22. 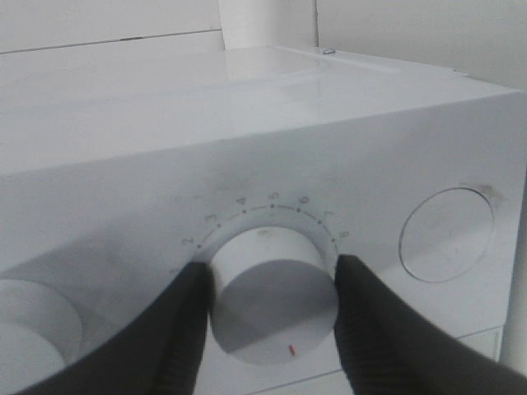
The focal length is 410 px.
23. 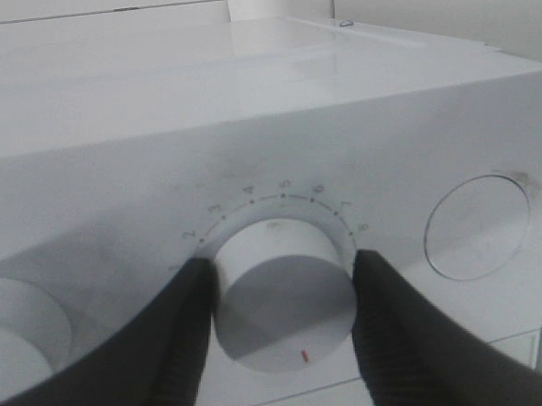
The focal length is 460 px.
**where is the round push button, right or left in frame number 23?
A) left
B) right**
B

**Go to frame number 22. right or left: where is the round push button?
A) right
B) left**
A

